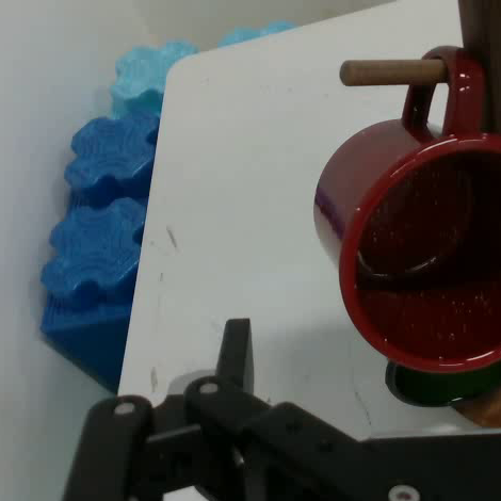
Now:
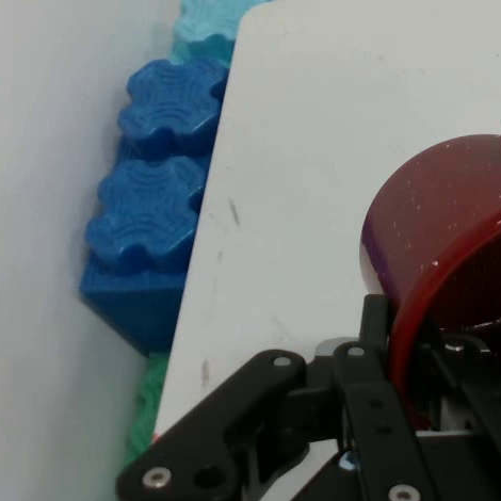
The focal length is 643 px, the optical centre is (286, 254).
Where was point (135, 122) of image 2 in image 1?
[80, 174]
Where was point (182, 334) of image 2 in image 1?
[132, 348]
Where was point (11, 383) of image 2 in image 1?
out of view
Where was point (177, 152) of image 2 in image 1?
[120, 195]
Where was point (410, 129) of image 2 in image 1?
[320, 146]
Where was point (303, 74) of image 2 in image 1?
[224, 112]
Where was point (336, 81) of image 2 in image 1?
[253, 114]
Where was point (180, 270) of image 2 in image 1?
[132, 299]
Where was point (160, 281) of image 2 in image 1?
[115, 312]
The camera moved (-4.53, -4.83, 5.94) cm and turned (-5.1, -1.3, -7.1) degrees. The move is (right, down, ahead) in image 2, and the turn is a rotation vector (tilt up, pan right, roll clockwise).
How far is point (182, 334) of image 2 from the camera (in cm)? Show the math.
In image 1: (132, 348)
Lens distortion: small
Corrected for the turn = (132, 348) rotated by (5.1, 1.3, 7.1) degrees = (142, 271)
Disparity in y = 271 - 334 = -63 px
Pixels from centre = 271 - 254 = 17 px
Depth = (focal length * move down - pixels from centre * move ahead) / disparity = (643 * (-4.83) - 17 * 5.94) / (-63) = (-3105.69 - 100.98) / (-63) = -3206.67 / (-63) = 50.9 cm
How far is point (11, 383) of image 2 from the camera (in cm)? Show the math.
In image 1: out of view, so can't triangulate
Depth ≈ 56.3 cm
